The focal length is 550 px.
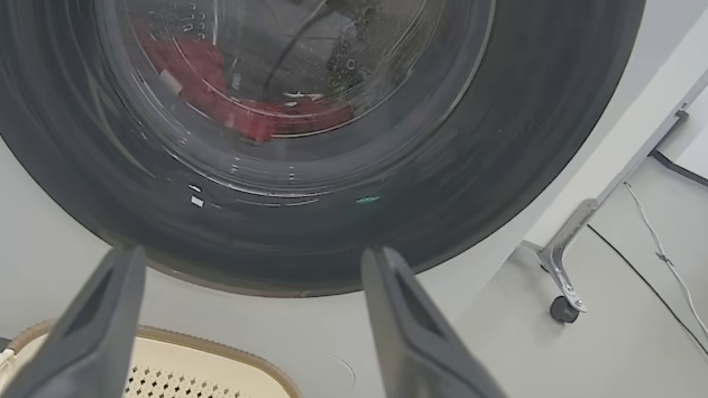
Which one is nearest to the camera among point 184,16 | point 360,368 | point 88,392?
point 88,392

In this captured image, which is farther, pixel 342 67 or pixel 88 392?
pixel 342 67

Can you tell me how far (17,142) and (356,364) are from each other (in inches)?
16.51

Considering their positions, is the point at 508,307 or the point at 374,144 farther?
the point at 508,307

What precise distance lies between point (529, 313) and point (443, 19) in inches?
36.86

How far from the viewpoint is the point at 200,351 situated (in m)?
0.519

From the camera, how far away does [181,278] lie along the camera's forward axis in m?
0.466

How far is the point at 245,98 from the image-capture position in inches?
20.45

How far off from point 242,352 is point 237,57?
0.286 metres

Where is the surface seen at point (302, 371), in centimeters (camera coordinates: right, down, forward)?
(-5.8, 19.6, 61.1)

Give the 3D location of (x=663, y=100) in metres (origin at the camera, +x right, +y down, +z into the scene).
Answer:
(0.594, -0.190, 1.157)

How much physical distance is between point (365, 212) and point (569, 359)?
33.95 inches

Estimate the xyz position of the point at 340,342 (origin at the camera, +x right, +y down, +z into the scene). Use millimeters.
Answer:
(-15, 157, 594)

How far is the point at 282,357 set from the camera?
593mm

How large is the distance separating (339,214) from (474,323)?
27.81 inches

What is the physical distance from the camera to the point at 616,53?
0.407m

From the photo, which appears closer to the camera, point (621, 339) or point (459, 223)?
point (459, 223)

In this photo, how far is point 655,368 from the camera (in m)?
1.311

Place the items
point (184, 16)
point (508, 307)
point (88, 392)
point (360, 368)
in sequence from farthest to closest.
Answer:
point (508, 307)
point (360, 368)
point (184, 16)
point (88, 392)

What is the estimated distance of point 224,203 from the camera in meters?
0.453

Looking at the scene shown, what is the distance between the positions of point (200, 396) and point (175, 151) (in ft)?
0.859

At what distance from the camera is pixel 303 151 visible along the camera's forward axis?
50.6 cm

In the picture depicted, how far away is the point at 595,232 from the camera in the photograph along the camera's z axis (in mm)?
1886
